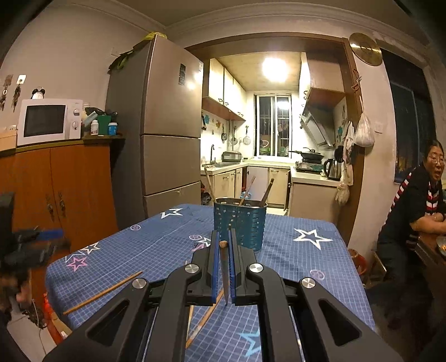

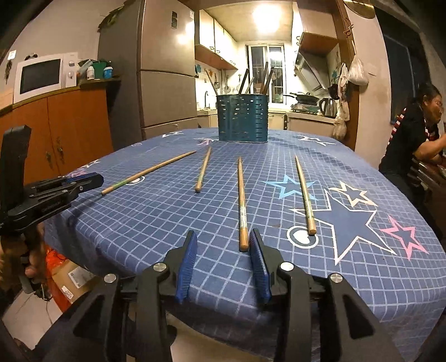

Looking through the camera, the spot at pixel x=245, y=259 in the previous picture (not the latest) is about 94mm away.
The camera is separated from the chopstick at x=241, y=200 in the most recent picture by 177mm.
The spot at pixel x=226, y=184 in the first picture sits 2157mm from the camera.
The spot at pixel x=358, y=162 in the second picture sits 312mm from the camera.
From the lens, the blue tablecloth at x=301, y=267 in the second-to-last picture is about 376mm away.
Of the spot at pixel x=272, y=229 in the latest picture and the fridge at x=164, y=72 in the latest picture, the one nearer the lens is the spot at pixel x=272, y=229 in the latest picture.
